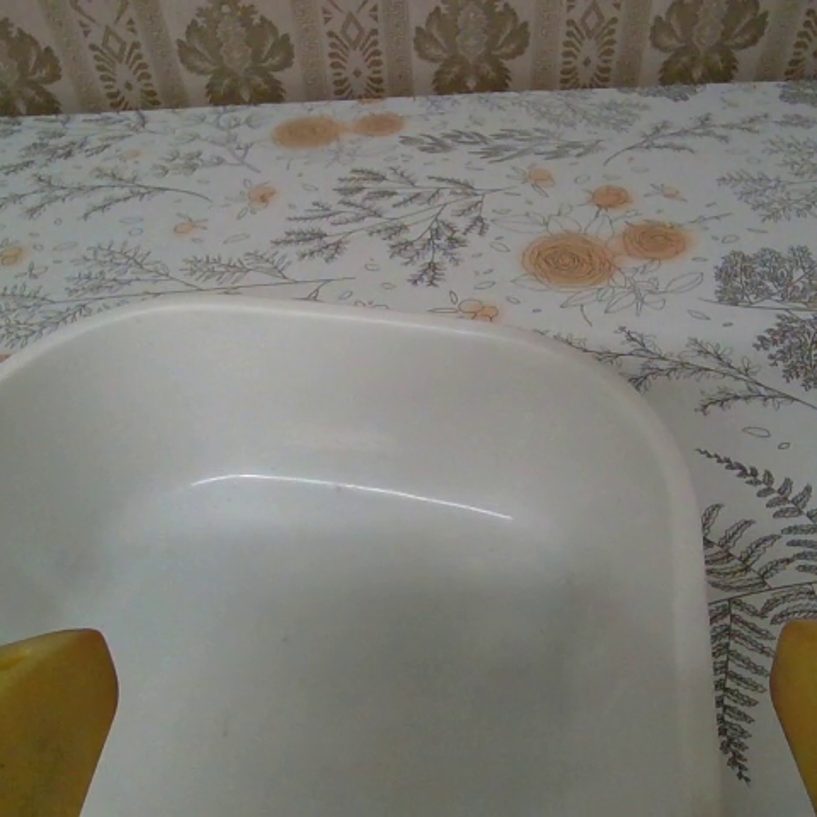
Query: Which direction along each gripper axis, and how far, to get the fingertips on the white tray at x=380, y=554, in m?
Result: The gripper should go 0.016m to the left, 0.048m down and 0.087m forward.
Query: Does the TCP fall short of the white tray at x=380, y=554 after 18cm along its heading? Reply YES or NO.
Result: NO
